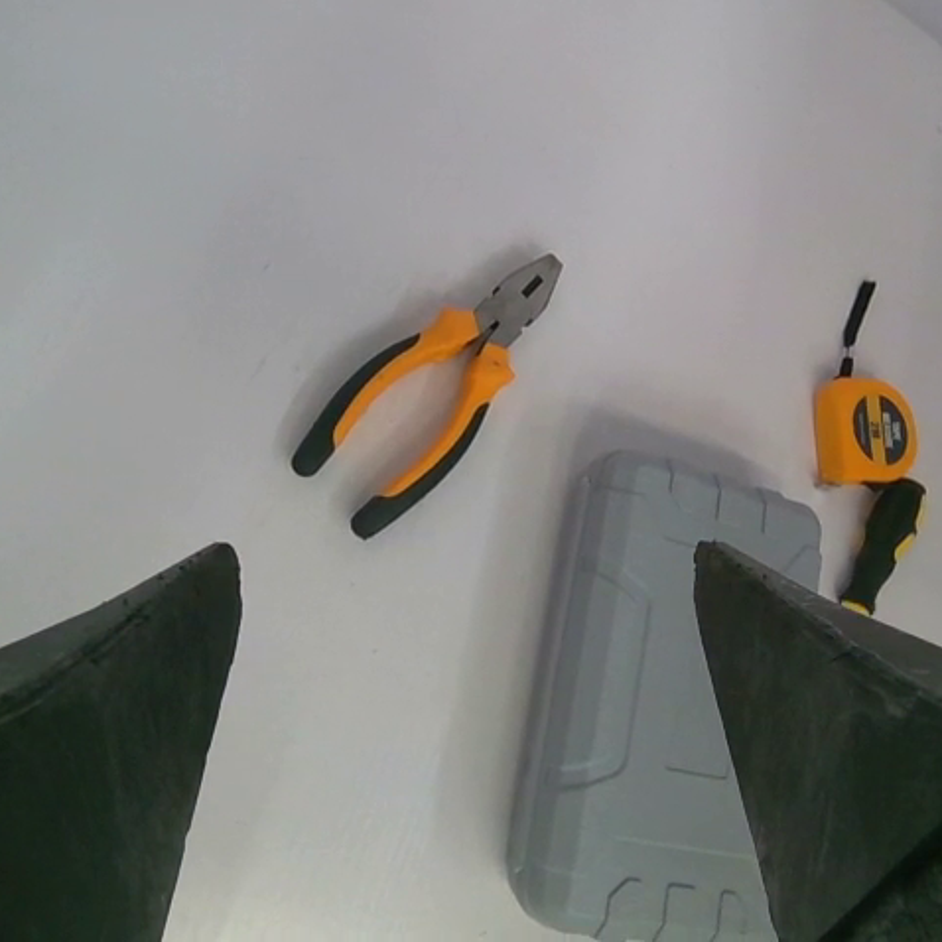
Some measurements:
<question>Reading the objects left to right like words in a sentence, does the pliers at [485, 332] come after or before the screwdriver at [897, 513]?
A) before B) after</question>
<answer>A) before</answer>
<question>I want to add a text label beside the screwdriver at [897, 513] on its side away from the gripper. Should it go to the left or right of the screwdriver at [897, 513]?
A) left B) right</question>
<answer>B) right</answer>
